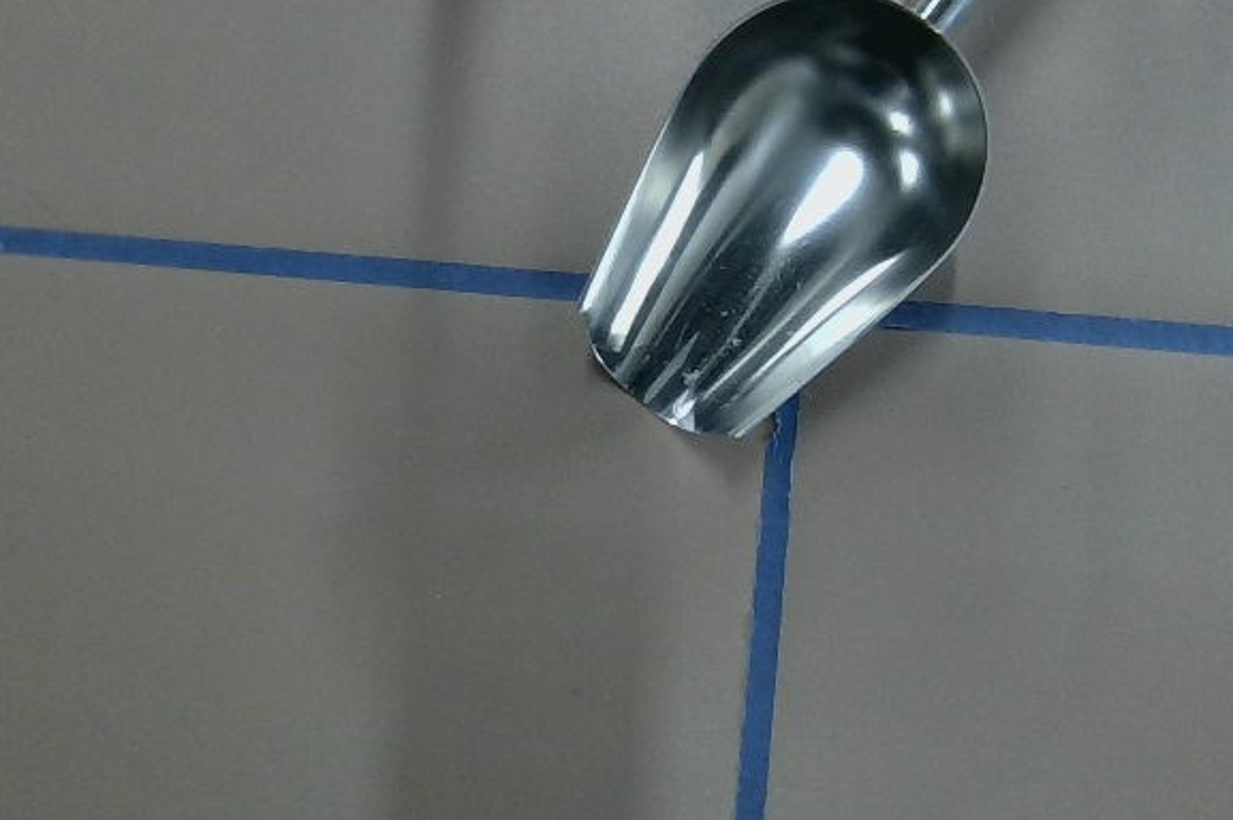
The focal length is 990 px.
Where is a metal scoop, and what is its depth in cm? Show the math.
Pixel: (808, 184)
Edges: (716, 45), (978, 190)
Apparent size = √((978 − 716)² + (190 − 45)²) = 299 px
Real size ≈ 9.3 cm
Distance = focal length × real size ÷ apparent size = 990 × 9.3 ÷ 299 = 30.8 cm
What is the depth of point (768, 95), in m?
0.32
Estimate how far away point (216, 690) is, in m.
0.34
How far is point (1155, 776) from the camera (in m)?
0.32
